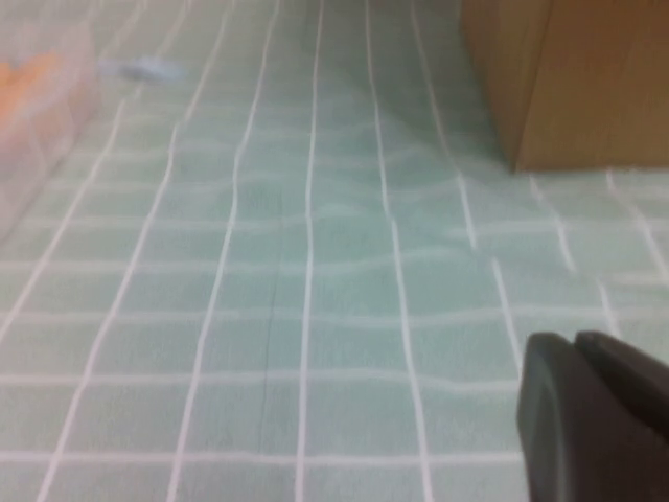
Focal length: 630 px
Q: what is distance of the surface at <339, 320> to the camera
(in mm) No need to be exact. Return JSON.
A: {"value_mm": 303}
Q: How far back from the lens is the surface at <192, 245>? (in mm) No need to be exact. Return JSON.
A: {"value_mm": 350}
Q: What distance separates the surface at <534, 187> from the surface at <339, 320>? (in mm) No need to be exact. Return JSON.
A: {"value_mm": 173}
